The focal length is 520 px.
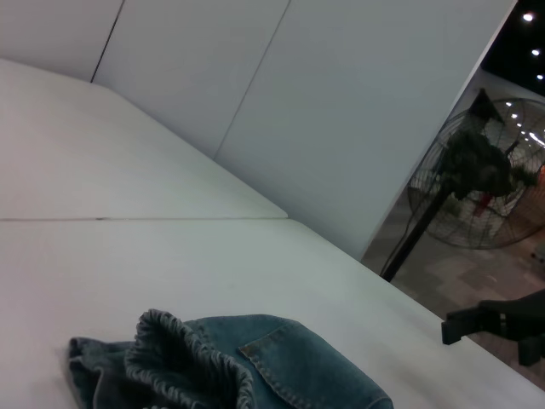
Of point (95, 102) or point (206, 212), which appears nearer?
point (206, 212)

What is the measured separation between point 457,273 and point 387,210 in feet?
9.875

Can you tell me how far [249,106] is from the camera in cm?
108.6

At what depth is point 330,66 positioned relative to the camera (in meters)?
1.001

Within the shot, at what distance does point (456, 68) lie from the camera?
2.938 ft

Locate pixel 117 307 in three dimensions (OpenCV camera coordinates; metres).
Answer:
(-0.128, 0.086, 0.448)

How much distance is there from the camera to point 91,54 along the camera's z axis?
3.975 ft

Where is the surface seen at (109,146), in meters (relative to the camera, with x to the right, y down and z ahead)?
(-0.257, -0.101, 0.853)

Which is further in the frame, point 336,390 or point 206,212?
point 206,212

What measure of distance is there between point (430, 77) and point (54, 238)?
690mm

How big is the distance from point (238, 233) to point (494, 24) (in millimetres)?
555

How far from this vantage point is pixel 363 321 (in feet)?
2.238

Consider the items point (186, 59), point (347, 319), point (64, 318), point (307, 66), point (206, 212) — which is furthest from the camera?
point (186, 59)

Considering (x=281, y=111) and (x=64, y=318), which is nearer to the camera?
(x=64, y=318)

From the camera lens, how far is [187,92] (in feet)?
3.818

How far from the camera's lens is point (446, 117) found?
2.968 ft

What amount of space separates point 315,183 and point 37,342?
2.311ft

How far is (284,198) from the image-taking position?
1037 mm

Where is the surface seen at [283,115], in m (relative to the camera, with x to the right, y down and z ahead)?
(0.035, -0.186, 1.047)

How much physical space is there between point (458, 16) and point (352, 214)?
0.385 meters

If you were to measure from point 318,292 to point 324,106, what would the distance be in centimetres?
43.7

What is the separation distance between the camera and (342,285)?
0.772m

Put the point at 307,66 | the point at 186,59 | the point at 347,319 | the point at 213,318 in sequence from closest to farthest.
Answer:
the point at 213,318 < the point at 347,319 < the point at 307,66 < the point at 186,59
